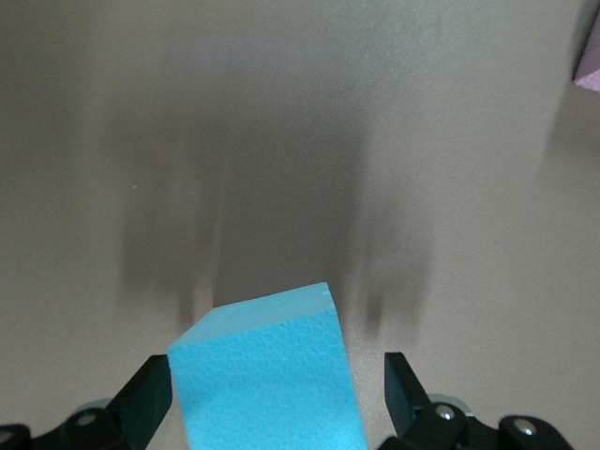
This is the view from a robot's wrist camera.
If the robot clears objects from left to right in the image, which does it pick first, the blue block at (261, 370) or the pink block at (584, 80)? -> The blue block.
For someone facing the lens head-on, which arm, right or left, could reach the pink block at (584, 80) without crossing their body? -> Left.
